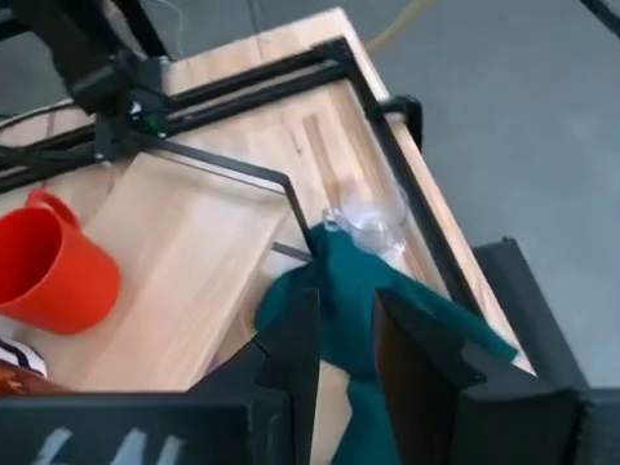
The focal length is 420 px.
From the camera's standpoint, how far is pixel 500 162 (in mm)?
1574

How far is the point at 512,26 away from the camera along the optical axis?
6.295 feet

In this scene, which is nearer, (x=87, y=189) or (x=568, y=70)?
(x=87, y=189)

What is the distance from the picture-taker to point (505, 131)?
1638 millimetres

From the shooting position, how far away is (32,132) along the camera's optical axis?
76.4 cm

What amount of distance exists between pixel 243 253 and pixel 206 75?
496 mm

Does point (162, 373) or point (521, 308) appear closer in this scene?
point (162, 373)

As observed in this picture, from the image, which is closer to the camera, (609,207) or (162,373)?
(162,373)

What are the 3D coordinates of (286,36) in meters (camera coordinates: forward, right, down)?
(0.772, -0.044, -0.361)

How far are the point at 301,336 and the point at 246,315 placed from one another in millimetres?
459

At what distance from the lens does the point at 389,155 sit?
59.6cm

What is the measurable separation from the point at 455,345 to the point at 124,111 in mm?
656

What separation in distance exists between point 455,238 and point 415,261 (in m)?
0.056

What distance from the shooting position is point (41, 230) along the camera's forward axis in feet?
1.139

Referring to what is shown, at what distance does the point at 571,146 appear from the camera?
61.11 inches

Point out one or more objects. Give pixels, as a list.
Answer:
- clear glass [370, 224]

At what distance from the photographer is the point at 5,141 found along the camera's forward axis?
76.5cm

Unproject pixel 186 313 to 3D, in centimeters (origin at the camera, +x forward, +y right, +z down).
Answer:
(37.0, -10.9, 7.1)
